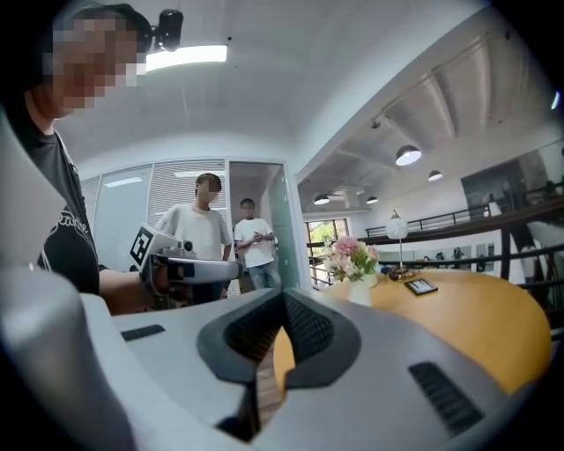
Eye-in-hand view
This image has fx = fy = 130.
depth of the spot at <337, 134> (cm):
112.2
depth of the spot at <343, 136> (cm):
114.2
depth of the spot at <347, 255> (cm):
33.6
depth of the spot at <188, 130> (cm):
144.5
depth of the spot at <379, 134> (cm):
250.2
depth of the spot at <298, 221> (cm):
180.3
